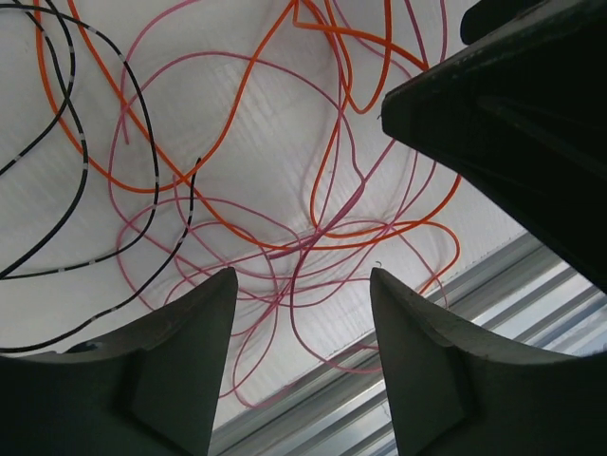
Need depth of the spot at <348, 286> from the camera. 221 millimetres
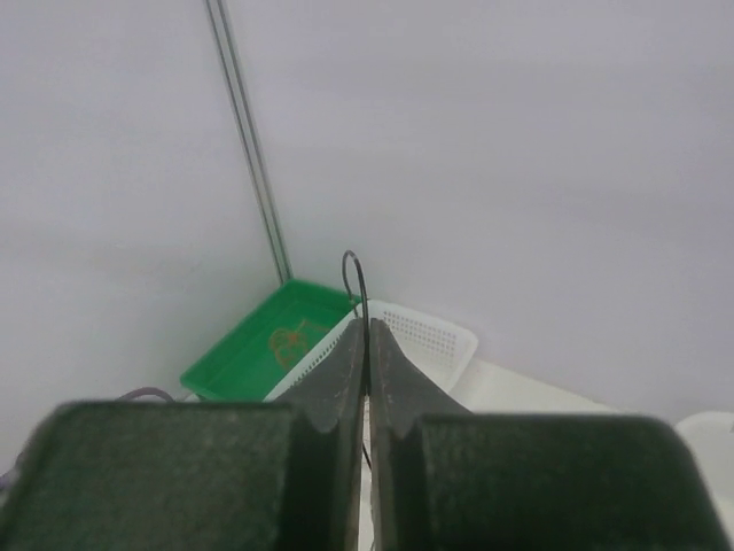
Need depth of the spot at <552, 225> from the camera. 678 millimetres
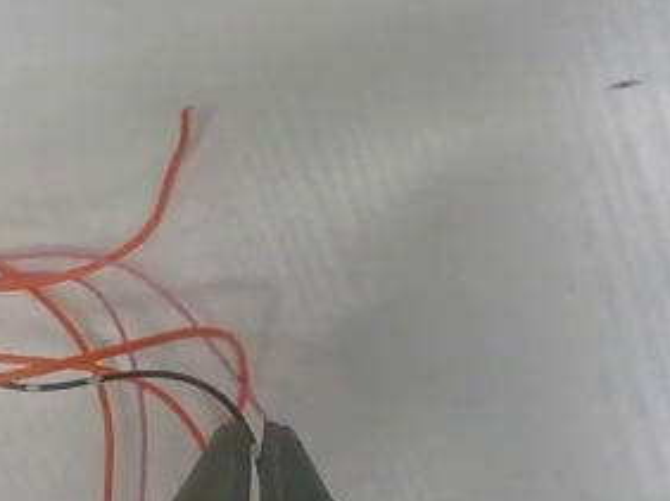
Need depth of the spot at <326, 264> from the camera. 217 millimetres
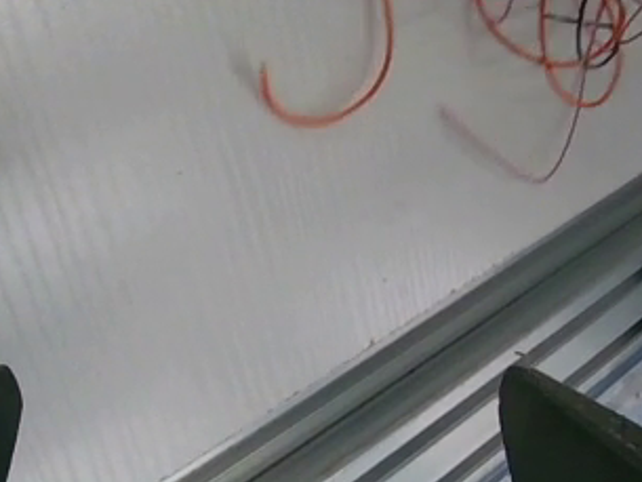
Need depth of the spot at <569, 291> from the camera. 383 millimetres
